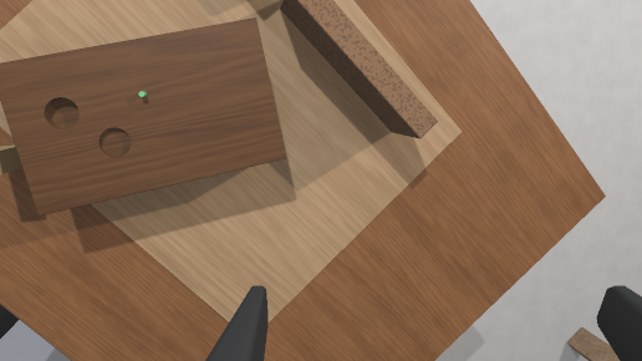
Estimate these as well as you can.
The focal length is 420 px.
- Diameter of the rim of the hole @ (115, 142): 2.3 cm
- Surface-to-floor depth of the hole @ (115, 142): 0.4 cm
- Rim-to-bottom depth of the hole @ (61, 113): 0.9 cm
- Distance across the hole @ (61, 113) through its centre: 2.4 cm
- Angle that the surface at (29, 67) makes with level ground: 0°
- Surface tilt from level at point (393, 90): 0°
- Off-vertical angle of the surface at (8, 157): 0°
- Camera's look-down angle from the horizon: 74°
